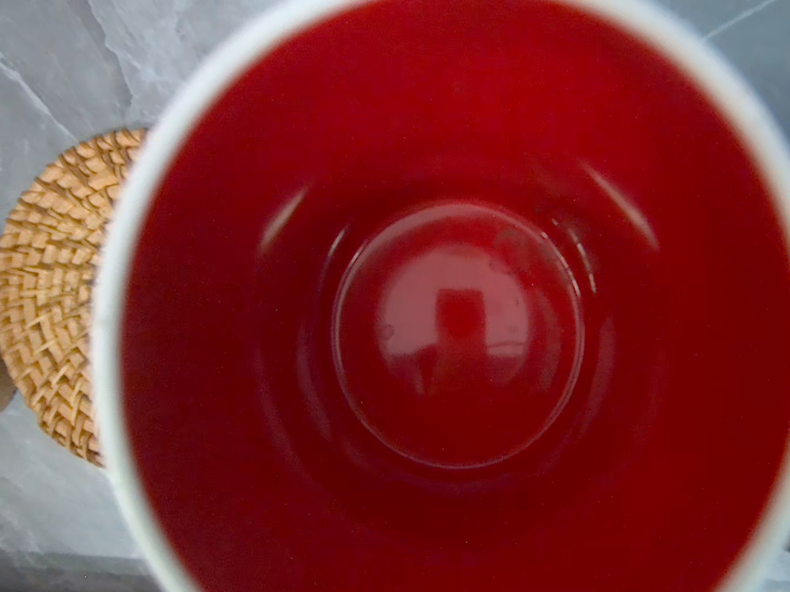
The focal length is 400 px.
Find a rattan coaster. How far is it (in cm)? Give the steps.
Pixel: (46, 261)
Edges: (40, 424), (75, 146)
Span in pixels = sqrt((75 - 40)^2 + (424 - 146)^2) = 280 px
Actual span: about 8.9 cm
Distance from the camera = focal length * actual span / span in pixels = 400 * 8.9 / 280 = 12.7 cm
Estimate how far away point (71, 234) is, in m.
0.13
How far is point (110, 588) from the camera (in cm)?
14.4
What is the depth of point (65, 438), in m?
0.14
